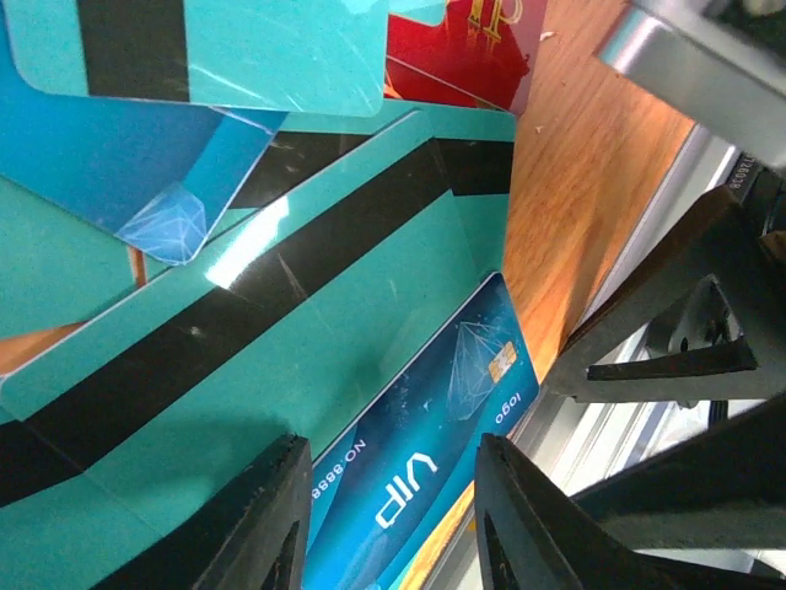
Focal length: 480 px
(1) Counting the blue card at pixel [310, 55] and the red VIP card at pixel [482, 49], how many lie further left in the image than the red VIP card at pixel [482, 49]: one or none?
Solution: one
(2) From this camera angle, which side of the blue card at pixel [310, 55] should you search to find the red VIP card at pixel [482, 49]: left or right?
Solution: right
